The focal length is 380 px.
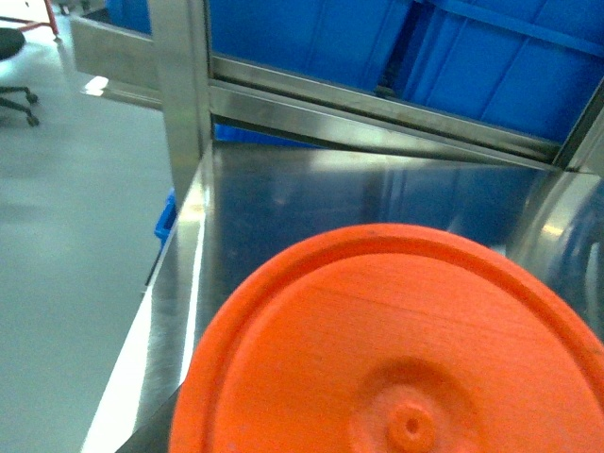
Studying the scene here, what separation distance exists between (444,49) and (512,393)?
2.017ft

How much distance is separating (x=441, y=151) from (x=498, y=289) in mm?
559

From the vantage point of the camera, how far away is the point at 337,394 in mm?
71

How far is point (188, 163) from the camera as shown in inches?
22.69

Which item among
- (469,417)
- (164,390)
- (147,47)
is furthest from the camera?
(147,47)

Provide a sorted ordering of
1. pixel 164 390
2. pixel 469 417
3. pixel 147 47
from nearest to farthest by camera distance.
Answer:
pixel 469 417
pixel 164 390
pixel 147 47

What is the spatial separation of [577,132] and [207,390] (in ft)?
2.334

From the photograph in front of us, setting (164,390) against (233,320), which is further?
(164,390)

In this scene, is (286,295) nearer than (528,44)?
Yes

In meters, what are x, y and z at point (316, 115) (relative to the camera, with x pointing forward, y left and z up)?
(0.549, -0.013, 0.174)

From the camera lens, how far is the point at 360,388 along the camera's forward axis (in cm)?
7.2

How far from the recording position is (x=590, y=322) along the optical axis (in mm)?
357

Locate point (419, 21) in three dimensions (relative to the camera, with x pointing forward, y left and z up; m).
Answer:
(0.608, -0.182, 0.347)

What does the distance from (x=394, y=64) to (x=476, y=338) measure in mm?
706

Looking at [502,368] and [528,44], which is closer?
[502,368]

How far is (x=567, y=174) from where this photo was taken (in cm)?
60.4

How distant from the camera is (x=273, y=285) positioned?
0.266 ft

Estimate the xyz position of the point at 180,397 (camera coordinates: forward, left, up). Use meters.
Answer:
(0.071, 0.024, -0.031)

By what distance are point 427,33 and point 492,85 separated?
0.447 feet

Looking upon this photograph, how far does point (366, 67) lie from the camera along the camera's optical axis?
64.0 cm

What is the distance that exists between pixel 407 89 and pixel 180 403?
65.0 cm

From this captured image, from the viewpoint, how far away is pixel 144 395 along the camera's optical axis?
25.3 cm

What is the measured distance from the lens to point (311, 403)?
0.231 ft
